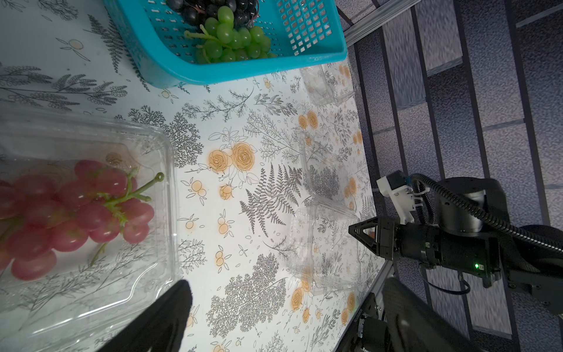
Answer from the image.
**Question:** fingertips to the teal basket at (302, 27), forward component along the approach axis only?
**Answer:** 389 mm or so.

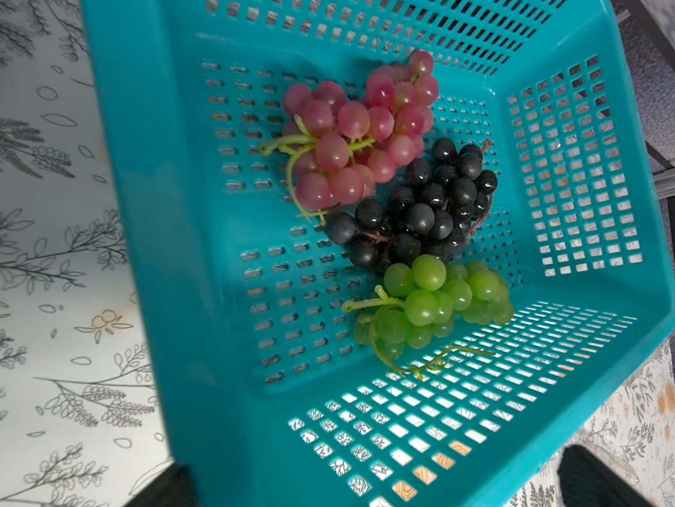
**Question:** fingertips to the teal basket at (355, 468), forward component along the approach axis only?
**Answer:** 27 mm or so.

